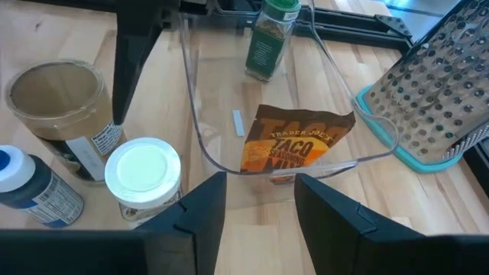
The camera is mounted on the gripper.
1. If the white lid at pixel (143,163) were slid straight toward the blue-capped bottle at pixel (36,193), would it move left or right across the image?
left
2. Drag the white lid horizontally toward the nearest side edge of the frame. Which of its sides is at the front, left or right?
left
